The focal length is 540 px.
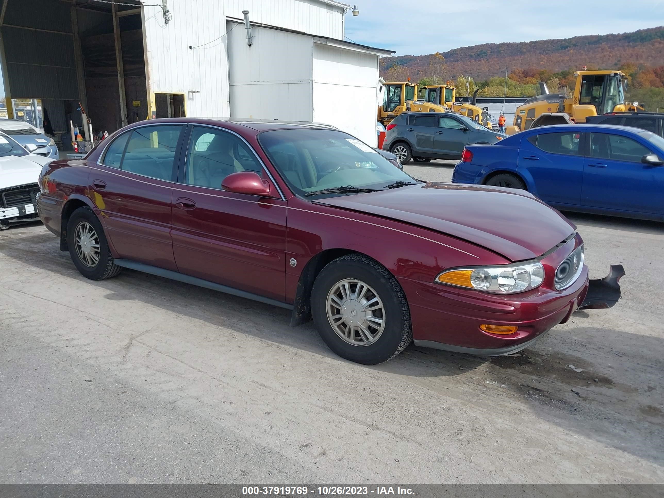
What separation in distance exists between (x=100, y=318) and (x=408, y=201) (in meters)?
2.74

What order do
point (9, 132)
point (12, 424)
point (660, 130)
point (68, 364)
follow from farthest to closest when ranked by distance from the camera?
point (9, 132) > point (660, 130) > point (68, 364) > point (12, 424)

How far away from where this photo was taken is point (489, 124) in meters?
32.8

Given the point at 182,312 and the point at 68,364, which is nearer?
the point at 68,364

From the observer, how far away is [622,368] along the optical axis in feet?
12.4

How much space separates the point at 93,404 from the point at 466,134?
1518 cm

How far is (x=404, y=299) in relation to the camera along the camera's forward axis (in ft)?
11.4

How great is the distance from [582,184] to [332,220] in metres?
5.93

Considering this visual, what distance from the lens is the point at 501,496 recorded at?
251cm

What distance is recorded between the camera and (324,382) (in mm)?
3527

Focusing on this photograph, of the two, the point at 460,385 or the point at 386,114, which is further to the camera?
the point at 386,114

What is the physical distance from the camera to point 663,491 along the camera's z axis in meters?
2.56

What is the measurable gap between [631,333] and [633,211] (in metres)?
4.32

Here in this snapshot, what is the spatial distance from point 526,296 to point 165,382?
2.32m

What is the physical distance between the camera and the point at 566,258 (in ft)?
12.0

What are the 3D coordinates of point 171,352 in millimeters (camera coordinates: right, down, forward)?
(-1165, 750, 3943)

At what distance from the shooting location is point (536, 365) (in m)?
3.83

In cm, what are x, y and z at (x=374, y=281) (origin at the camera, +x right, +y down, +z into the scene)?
(28, 21, 352)

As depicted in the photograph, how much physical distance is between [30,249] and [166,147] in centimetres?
323

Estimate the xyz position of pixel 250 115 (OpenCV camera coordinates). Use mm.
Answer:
(-2789, -4536, 18531)

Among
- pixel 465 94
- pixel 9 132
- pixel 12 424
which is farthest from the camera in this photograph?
pixel 465 94

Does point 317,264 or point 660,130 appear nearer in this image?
point 317,264

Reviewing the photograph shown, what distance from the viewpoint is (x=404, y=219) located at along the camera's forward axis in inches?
140
